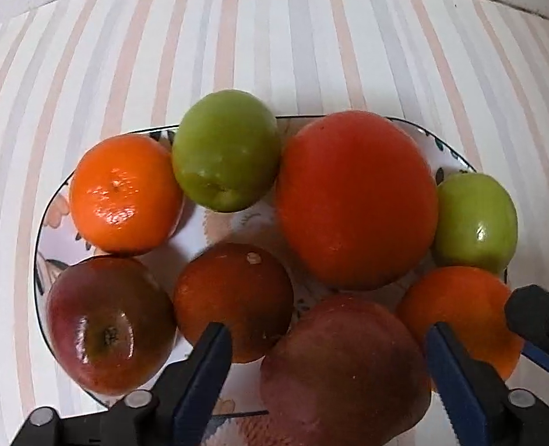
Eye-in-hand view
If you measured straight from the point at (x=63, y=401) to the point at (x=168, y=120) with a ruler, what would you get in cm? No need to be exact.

20

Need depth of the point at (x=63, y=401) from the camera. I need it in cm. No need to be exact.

18

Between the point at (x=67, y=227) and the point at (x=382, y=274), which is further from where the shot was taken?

point at (x=67, y=227)

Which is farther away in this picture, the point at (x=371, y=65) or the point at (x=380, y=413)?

point at (x=371, y=65)

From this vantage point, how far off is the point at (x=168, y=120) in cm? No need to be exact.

23

